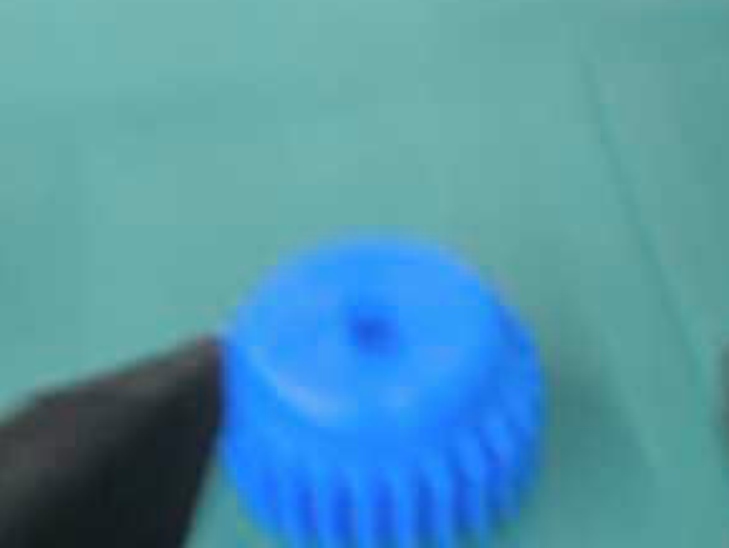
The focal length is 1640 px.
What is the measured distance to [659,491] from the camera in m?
0.40

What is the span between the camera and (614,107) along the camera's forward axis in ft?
1.69

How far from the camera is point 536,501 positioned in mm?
400

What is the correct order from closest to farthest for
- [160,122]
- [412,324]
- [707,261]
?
1. [412,324]
2. [707,261]
3. [160,122]

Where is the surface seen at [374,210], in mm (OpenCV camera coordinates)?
(3, -18, 484)

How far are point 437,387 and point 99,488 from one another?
0.814ft

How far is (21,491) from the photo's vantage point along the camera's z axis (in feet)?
0.37

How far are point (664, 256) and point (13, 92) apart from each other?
217 millimetres

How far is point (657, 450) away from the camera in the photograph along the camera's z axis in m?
0.41

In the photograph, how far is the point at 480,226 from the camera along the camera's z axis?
476 mm

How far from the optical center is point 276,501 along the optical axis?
0.39m

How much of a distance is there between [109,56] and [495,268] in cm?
16.4

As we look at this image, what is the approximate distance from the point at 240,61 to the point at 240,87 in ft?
0.05

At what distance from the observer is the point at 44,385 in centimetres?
43.9

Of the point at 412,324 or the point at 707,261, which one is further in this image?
the point at 707,261

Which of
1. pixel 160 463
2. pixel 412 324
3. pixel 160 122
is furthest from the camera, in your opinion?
pixel 160 122

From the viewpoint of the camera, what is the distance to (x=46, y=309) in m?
0.46

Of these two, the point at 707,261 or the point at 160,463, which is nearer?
the point at 160,463

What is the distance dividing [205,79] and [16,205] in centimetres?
7.9

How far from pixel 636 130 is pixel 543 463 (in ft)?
0.46

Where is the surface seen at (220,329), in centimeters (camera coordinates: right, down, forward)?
(-3.9, 1.5, 45.0)

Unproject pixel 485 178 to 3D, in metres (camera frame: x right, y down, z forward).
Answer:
(0.036, -0.029, 0.492)

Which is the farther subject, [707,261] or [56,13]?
[56,13]
